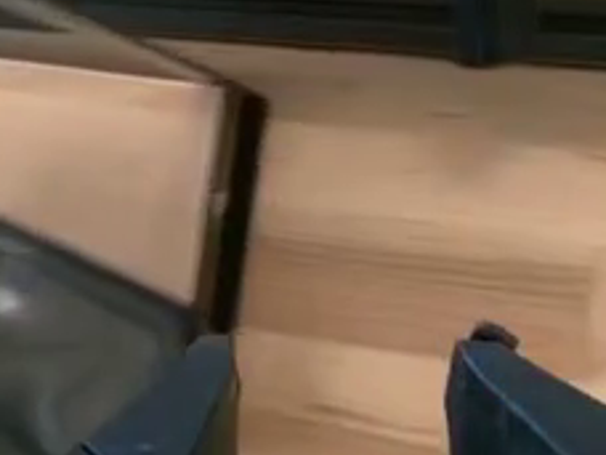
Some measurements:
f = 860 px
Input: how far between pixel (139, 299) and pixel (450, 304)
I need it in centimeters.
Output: 10.3 centimeters
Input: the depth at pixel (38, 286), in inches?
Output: 9.8 inches
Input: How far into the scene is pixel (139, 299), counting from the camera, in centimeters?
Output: 25.2 centimeters
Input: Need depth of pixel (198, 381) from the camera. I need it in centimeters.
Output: 8.8 centimeters
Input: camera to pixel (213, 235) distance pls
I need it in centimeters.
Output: 26.4 centimeters
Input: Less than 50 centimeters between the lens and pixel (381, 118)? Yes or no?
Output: yes
